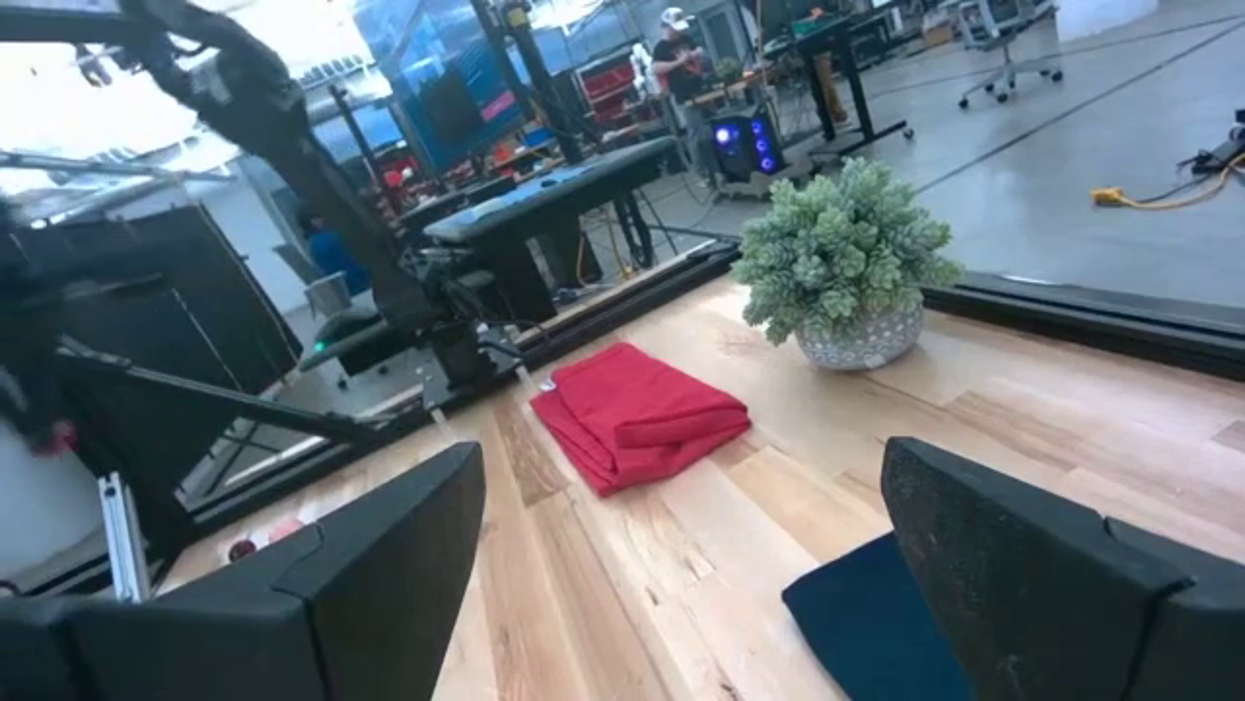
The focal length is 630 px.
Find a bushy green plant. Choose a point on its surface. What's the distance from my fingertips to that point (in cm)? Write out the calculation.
Where the fingertips would meet: pixel (685, 460), depth ≈ 10.9 cm
Bushy green plant: pixel (837, 265), depth ≈ 40.1 cm
Ahead = object depth − fingertip depth = 40.1 − 10.9 = 29.2 cm
Right of the fingertips ≈ 12.5 cm
Down from the fingertips ≈ -7.4 cm
Straight-line distance = √(ahead² + right² + down²) = √(29.2² + 12.5² + (-7.4)²) = 32.6 cm
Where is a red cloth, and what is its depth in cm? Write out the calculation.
Location: (633, 390)
Edges: (564, 452), (689, 377)
Apparent size = √((689 − 564)² + (452 − 377)²) = 146 px
Actual size ≈ 12.4 cm
Distance = focal length × actual size / apparent size = 630 × 12.4 / 146 = 53.5 cm
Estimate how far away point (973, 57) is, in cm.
479.4
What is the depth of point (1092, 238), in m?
2.246
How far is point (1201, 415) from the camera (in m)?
0.311
